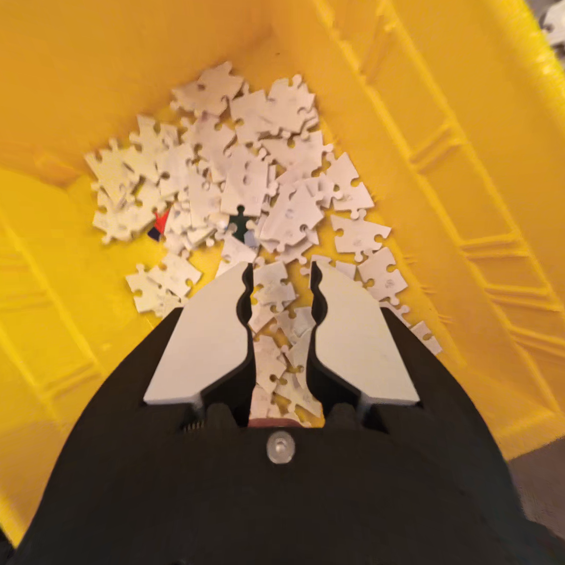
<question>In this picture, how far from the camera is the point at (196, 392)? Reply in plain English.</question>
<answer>The point at (196, 392) sits 2.5 inches from the camera.</answer>
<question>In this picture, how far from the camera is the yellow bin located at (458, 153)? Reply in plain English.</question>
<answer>The yellow bin located at (458, 153) sits 3.4 inches from the camera.</answer>
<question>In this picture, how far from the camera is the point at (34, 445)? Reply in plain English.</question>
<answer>The point at (34, 445) sits 3.8 inches from the camera.</answer>
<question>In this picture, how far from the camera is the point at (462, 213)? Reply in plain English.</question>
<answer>The point at (462, 213) sits 3.9 inches from the camera.</answer>
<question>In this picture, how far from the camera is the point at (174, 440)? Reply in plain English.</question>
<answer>The point at (174, 440) sits 2.0 inches from the camera.</answer>
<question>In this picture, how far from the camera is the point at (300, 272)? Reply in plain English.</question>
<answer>The point at (300, 272) sits 6.5 inches from the camera.</answer>
